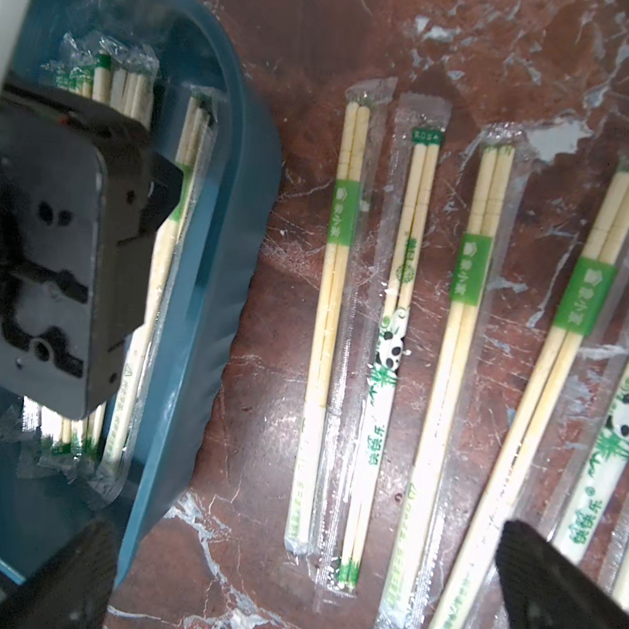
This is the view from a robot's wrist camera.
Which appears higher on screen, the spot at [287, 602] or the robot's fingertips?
the robot's fingertips
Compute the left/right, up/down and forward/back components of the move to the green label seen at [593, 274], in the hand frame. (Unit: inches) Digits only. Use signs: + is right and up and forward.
[4.2, 1.0, 3.2]
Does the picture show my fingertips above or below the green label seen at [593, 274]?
below
